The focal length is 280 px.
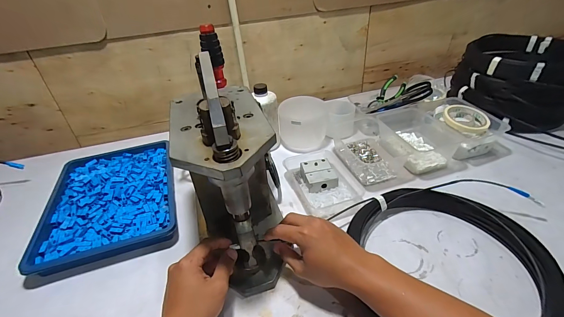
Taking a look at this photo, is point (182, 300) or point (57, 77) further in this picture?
point (57, 77)

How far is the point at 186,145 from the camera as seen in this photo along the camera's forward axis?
357 mm

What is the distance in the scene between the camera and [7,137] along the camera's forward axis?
0.829 meters

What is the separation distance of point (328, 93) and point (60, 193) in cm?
85.0

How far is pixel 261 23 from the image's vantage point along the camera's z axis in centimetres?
85.7

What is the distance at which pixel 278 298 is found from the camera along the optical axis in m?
0.417

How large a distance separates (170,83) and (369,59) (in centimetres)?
69.2

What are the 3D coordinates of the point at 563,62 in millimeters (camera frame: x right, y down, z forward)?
(716, -244, 721)

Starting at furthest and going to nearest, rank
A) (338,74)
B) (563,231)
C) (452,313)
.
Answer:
(338,74) → (563,231) → (452,313)

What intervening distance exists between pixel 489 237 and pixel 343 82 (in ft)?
2.396

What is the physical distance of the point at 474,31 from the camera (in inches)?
42.43

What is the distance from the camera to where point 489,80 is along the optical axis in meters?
0.684

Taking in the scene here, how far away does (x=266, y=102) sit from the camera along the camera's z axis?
64.2cm

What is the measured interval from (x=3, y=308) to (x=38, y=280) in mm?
49

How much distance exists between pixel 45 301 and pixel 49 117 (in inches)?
23.54

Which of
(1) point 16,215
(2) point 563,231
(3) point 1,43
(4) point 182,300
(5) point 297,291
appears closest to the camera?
(4) point 182,300

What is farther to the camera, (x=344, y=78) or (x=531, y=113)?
(x=344, y=78)

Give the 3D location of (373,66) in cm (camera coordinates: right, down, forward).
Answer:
(34.2, -34.2, 105.4)

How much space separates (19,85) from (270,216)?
30.33 inches

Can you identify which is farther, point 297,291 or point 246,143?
point 297,291

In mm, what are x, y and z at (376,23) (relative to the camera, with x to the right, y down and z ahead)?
(317, -457, 956)

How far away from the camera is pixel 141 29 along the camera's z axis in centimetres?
76.2

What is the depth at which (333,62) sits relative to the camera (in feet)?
3.276
